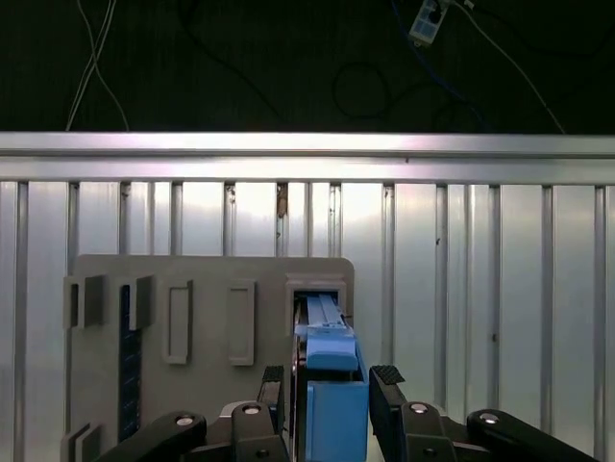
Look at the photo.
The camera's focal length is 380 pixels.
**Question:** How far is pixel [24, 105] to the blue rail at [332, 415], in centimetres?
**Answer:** 140.6 cm.

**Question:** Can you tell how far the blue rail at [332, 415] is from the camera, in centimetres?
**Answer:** 12.6 cm.

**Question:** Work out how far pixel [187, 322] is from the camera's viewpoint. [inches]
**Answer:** 10.7 in.

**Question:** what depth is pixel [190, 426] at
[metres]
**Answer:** 0.103 m.

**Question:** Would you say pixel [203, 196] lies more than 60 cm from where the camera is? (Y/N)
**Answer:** N.

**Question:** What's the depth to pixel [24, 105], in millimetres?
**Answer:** 1142 mm.

